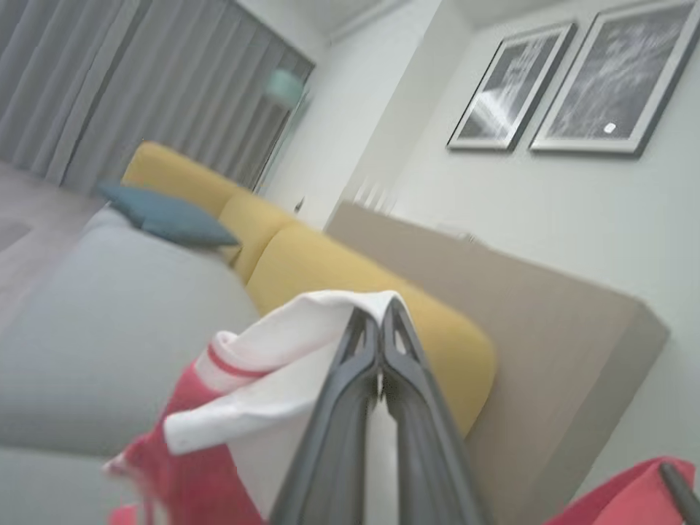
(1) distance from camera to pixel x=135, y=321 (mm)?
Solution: ~728 mm
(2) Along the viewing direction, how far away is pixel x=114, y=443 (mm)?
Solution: ~516 mm
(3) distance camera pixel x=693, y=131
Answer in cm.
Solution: ~93.4 cm
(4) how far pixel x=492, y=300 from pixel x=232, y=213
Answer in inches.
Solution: ~75.0 in
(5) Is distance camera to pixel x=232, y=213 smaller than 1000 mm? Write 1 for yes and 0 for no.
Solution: 0
